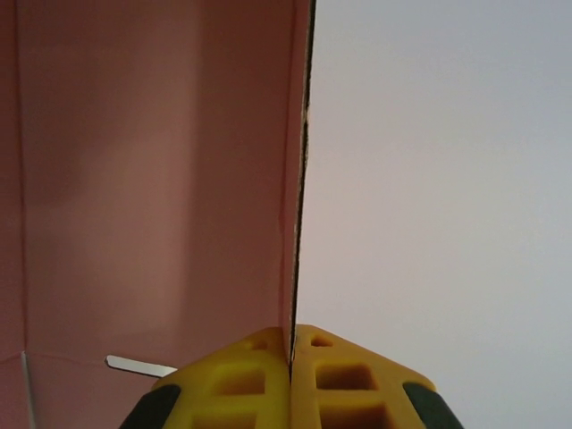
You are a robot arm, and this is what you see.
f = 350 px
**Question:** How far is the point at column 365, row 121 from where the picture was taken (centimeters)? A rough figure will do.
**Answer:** 42cm or so.

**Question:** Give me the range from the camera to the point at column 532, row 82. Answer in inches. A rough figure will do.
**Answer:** 14in, roughly.

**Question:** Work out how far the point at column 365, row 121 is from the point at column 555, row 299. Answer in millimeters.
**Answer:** ~286mm

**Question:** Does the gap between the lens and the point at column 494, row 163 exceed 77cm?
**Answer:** Nope.

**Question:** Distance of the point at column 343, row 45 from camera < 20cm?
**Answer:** Nope.

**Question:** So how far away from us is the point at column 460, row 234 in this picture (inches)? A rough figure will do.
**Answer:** About 16in.

